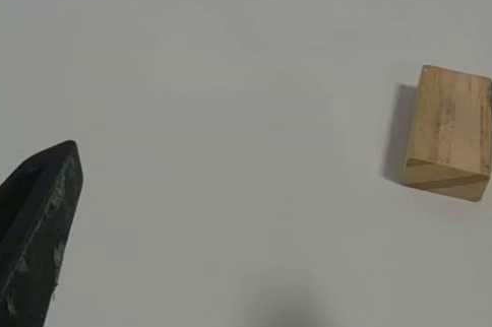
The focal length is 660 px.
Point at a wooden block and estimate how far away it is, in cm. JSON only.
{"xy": [451, 129], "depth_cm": 29.0}
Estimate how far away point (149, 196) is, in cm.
28.3
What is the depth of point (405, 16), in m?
0.388
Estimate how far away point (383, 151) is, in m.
0.309
